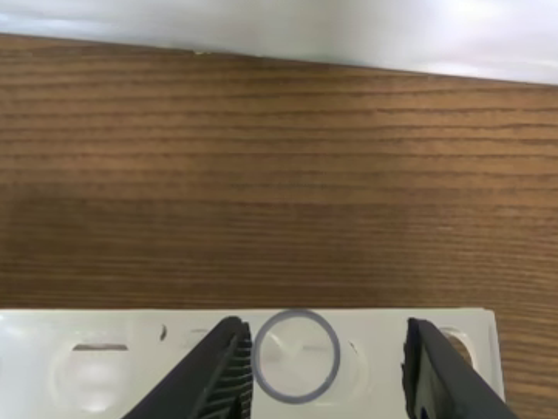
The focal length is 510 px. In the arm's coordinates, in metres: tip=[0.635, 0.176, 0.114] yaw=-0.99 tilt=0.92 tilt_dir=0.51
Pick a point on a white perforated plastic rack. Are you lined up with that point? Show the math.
White perforated plastic rack: at (57, 368)
Going straight down, the gripper lands at: (316, 362)
Gap right in the image ≈ -0.060 m
Gap up in the image ≈ -0.004 m
Image right, in the arm's axes = (cos(yaw), sin(yaw)) = (cos(-0.99), sin(-0.99)) = (0.549, -0.836)
Image up, in the arm's axes = (-sin(yaw), cos(yaw)) = (0.836, 0.549)
Move = gap right * image right + gap up * image up = -0.060 * (0.549, -0.836) + (-0.004) * (0.836, 0.549) = (-0.036, 0.048) m
Target = tip + move = (0.635, 0.176) + (-0.036, 0.048) = (0.599, 0.224) m
Length of the move = sqrt((-0.036)^2 + 0.048^2) = 0.060 m
Lined up (within 0.02 m)? 0.060 >= 0.02, so no
